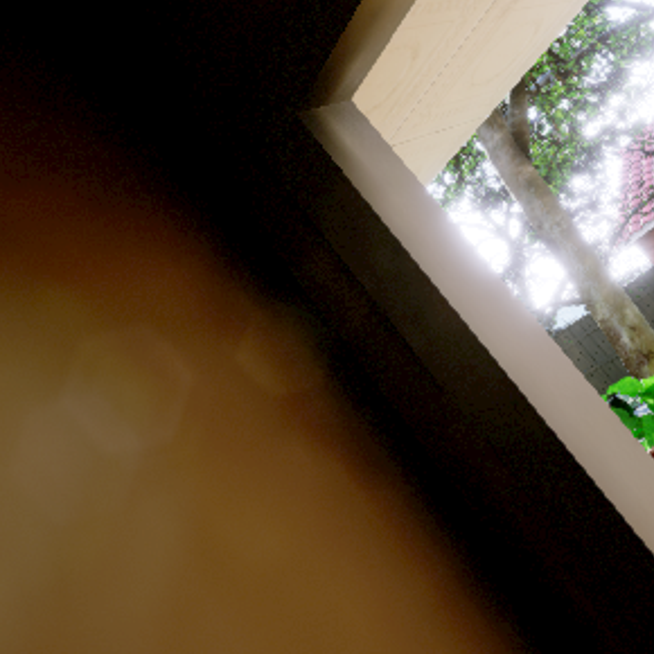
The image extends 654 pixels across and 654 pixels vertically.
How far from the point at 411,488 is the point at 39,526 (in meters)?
0.65

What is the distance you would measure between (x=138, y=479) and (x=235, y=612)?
9.5 inches

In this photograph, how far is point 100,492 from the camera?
1012mm

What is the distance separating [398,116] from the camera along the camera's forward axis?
3.57 m

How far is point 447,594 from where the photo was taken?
48.0 inches

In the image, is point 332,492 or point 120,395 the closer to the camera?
point 120,395

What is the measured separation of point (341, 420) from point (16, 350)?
1.89 ft

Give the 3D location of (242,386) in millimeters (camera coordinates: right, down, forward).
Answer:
(-153, 106, 1238)

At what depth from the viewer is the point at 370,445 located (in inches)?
51.5

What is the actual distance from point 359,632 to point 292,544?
0.54 ft

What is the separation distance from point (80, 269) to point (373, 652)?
2.56 ft

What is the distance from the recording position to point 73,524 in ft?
3.17

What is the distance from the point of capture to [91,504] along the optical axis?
100 centimetres

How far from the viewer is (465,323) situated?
1.20 meters

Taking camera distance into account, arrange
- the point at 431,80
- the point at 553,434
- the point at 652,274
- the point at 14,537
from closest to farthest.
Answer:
the point at 14,537 < the point at 553,434 < the point at 431,80 < the point at 652,274

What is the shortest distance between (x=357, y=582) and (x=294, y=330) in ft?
1.54

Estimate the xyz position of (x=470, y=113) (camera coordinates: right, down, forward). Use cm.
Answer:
(75, -117, 424)

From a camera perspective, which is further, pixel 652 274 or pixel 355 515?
pixel 652 274

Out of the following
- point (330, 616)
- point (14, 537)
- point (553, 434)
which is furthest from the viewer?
point (553, 434)

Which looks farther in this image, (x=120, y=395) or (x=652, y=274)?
(x=652, y=274)

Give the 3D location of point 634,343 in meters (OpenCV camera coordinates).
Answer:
(3.95, 0.26, 10.25)

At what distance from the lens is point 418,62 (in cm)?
321

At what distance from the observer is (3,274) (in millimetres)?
1123
